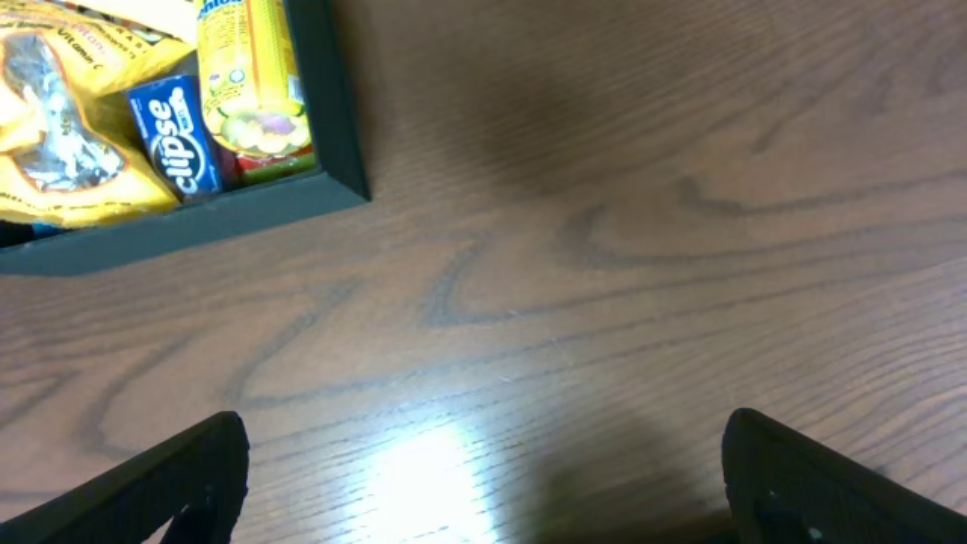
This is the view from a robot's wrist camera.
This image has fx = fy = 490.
Relative to the gripper, is the blue snack bar located at (186, 156) on the left? Write 1 for yes and 0 for no.
=> 1
How far is it, along the gripper's heading, from the fingertips to the blue snack bar located at (186, 156)?
=> 8 inches
